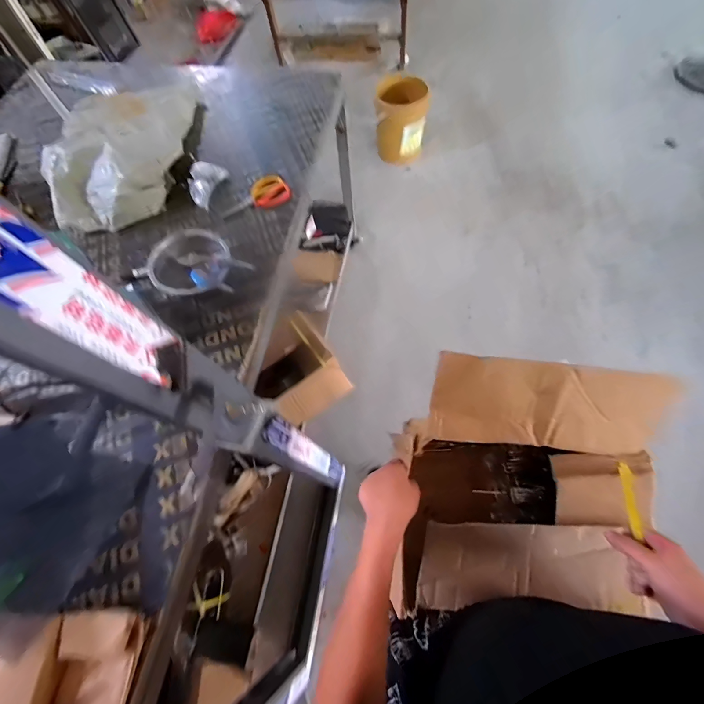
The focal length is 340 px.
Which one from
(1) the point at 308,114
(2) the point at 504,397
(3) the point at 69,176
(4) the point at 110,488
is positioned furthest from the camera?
(1) the point at 308,114

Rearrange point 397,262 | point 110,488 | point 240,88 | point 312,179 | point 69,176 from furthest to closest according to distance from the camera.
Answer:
1. point 397,262
2. point 312,179
3. point 240,88
4. point 69,176
5. point 110,488

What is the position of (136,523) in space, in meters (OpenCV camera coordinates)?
(-0.390, 0.309, 0.616)

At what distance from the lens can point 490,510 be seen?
64.9 cm

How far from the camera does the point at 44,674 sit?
50.4 cm

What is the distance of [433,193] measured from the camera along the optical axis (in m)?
1.998

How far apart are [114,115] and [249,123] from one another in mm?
426

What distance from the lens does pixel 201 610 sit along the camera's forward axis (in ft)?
3.178

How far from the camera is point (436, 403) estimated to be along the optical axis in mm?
510

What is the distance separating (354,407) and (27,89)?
1.745 m

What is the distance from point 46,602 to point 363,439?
1.101m

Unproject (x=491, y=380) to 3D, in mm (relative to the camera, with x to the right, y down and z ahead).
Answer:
(202, 42, 496)

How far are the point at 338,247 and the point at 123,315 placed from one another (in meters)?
1.464

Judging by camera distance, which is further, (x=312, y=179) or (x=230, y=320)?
(x=312, y=179)

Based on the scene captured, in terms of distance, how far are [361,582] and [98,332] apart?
1.307 ft

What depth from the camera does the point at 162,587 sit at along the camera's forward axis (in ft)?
1.869

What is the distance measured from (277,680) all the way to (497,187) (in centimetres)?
229.7

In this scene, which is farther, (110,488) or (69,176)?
(69,176)

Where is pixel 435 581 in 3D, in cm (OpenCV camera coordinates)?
(12.3, 33.8, 50.3)

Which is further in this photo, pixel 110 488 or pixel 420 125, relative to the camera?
pixel 420 125

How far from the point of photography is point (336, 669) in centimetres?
35.4

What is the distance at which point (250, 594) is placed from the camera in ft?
3.640

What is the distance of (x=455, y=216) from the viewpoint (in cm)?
197.2
